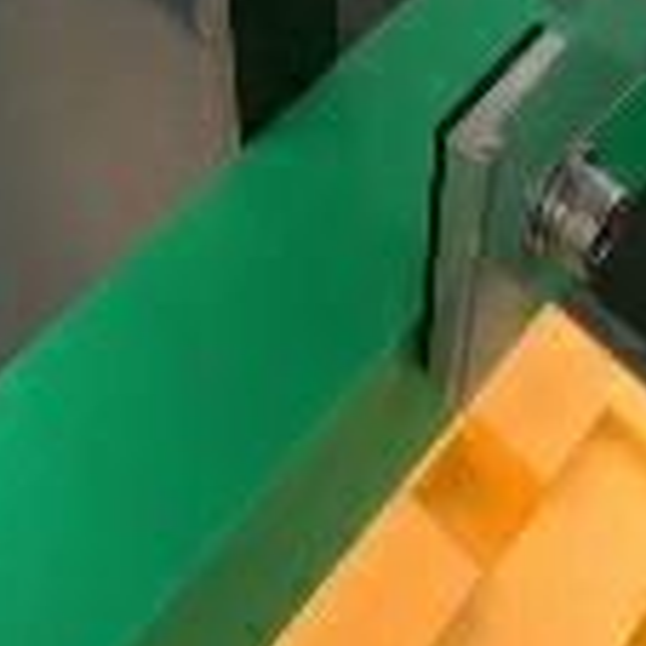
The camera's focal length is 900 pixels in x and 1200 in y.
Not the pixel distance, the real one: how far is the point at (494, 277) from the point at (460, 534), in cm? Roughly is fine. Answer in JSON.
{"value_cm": 18}
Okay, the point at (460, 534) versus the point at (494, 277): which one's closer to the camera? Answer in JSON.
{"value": "point at (494, 277)"}
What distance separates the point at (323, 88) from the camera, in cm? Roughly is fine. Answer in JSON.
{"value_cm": 15}
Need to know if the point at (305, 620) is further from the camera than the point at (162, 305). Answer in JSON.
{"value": true}
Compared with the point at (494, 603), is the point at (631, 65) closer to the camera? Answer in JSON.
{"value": true}
